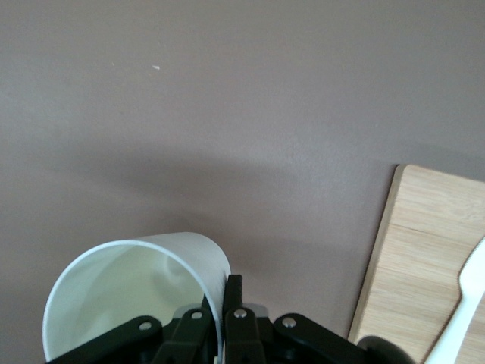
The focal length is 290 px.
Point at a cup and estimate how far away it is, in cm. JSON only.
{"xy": [120, 280], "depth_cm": 18.7}
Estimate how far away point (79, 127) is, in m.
0.26
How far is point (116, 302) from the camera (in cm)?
18.0
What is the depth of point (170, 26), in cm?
25.8
